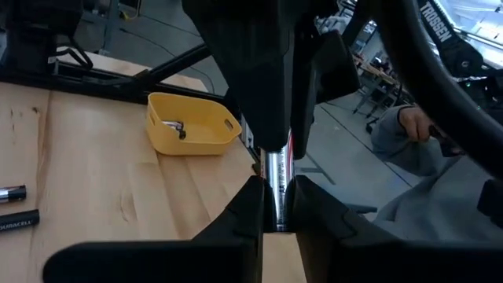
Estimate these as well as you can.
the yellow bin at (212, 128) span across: 15.7 cm.
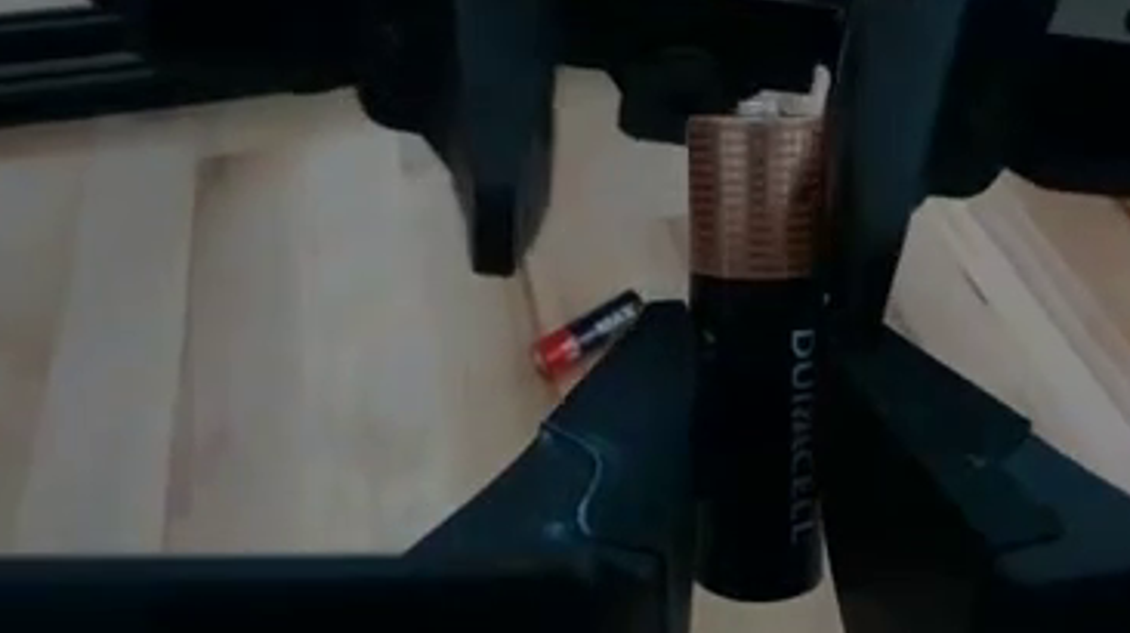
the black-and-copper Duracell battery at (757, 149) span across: 1.1 cm.
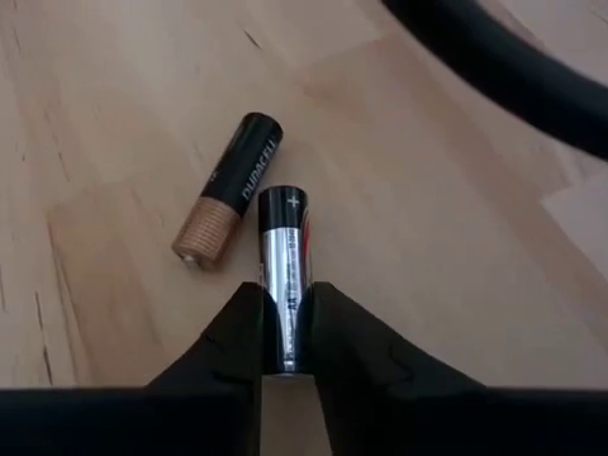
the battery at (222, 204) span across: 1.2 cm.
